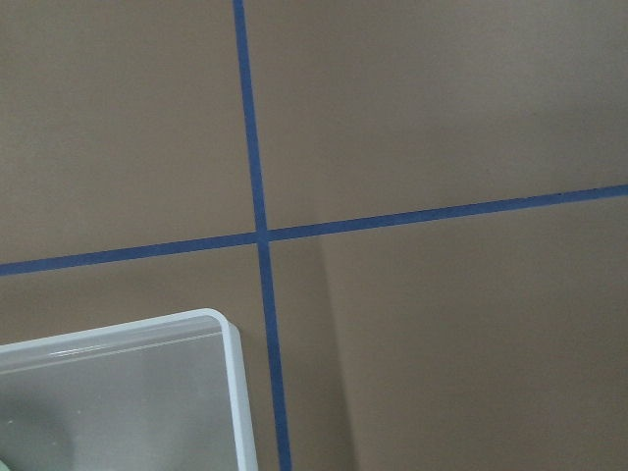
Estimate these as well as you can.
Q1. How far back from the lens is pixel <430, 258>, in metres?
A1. 0.391

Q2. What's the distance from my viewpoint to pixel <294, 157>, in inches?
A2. 15.9

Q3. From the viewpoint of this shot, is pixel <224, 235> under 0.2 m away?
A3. no

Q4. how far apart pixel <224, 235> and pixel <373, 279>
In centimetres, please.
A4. 13.3

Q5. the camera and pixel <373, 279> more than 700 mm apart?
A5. no

